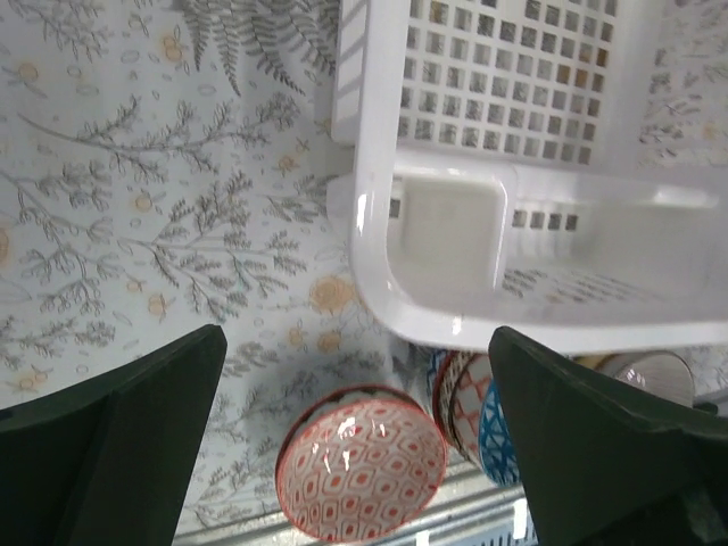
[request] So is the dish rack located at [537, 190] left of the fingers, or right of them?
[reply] right
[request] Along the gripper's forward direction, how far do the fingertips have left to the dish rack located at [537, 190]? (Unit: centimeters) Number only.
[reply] 18.9
